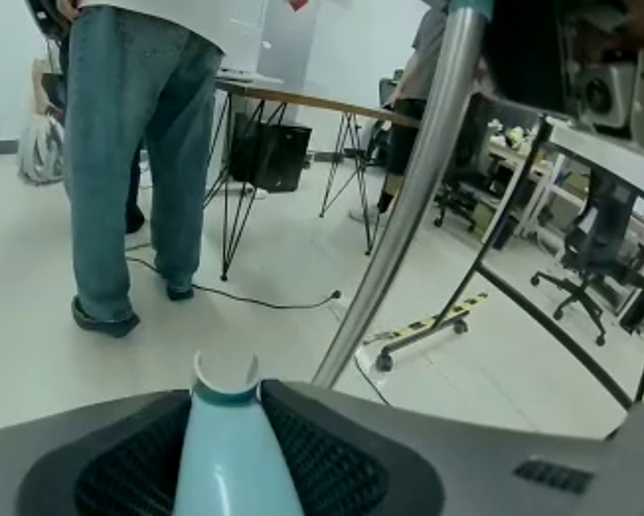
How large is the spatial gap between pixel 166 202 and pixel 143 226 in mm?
590

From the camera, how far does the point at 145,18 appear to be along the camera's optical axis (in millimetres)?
411

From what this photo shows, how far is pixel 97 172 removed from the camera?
51.0 centimetres

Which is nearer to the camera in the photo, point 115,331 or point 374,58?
point 115,331

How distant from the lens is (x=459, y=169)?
2.308m

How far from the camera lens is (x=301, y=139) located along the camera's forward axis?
6.483 ft

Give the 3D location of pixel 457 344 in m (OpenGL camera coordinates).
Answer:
(0.591, -0.368, -1.294)

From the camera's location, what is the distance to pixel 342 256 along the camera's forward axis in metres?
1.604

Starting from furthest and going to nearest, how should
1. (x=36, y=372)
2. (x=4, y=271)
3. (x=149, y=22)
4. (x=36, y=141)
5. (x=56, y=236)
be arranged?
(x=36, y=141) > (x=56, y=236) > (x=4, y=271) > (x=36, y=372) > (x=149, y=22)

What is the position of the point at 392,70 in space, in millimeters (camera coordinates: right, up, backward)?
(900, 2086, -3143)

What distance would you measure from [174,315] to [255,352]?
305mm

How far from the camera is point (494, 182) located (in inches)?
107.92

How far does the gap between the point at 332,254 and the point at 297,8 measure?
1803 mm

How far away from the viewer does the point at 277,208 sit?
6.121 ft

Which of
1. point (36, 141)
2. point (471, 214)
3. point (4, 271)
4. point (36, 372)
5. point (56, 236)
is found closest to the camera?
point (36, 372)

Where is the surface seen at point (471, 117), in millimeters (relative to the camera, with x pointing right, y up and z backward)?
(1157, 1003, -2121)

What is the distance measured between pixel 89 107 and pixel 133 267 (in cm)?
73.2

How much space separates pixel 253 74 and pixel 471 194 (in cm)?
230.3

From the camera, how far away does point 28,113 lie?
4.426ft

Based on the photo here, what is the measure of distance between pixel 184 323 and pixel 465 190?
9.322ft

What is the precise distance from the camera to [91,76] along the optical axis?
41.0 centimetres

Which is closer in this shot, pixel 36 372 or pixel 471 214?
pixel 36 372

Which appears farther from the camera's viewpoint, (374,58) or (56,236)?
(374,58)
